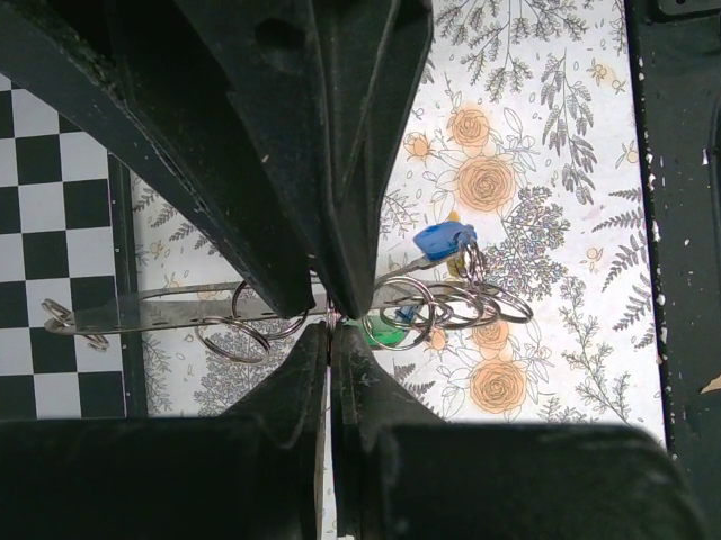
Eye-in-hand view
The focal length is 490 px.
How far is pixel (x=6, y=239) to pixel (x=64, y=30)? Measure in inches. about 14.1in
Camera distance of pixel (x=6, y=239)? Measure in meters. about 0.351m
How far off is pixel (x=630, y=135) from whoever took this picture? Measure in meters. about 0.345m
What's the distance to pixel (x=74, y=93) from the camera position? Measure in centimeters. about 8.1cm
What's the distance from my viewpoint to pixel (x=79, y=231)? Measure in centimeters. about 34.8cm
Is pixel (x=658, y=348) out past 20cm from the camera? yes
